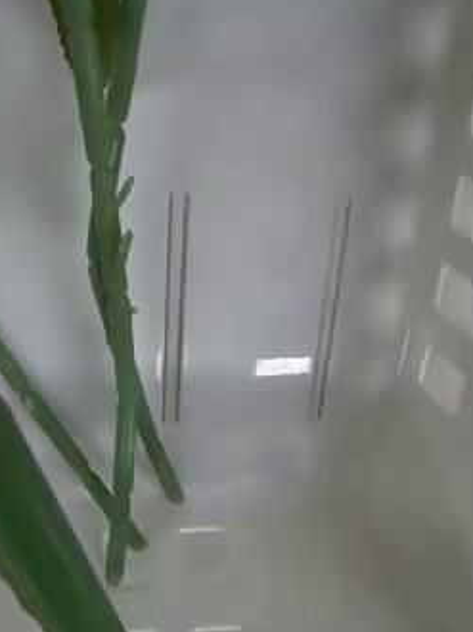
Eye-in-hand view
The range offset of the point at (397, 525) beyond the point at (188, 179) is 3.4 cm.
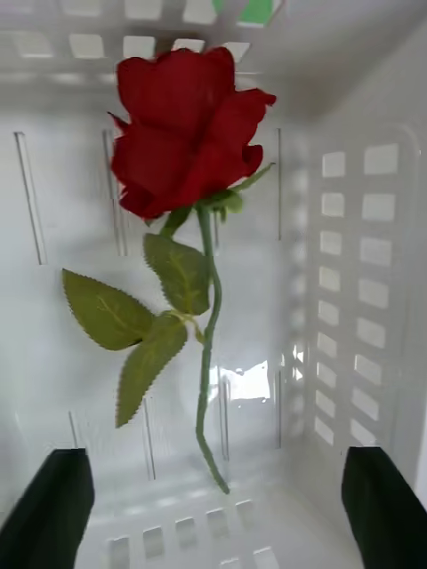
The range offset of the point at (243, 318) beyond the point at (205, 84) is 11.2 cm.
